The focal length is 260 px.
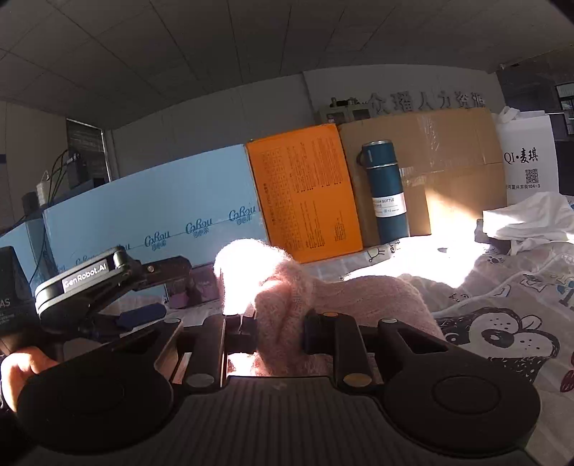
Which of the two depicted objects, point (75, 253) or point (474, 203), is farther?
point (474, 203)

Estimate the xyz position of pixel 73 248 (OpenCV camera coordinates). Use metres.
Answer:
(-0.422, 0.021, 0.434)

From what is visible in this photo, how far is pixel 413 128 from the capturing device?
497 millimetres

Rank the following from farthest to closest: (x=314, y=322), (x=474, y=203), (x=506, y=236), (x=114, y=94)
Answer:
(x=114, y=94) > (x=474, y=203) > (x=506, y=236) > (x=314, y=322)

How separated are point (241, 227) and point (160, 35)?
255.1 cm

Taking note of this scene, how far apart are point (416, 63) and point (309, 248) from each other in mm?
4987

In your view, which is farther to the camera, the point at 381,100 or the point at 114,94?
the point at 381,100

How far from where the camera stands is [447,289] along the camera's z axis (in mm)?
289

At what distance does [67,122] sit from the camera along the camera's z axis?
2574mm

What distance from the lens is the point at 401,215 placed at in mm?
474

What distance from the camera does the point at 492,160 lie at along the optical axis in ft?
1.534

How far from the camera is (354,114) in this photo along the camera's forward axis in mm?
3535

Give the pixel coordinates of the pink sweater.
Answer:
(376, 300)

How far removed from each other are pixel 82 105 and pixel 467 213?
3927 mm

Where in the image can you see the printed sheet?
[502, 298]

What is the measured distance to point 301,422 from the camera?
0.145 ft

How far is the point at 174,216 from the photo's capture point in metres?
0.480

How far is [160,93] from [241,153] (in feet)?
12.010

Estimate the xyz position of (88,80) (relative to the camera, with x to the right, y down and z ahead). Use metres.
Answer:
(-2.084, -1.746, 2.009)
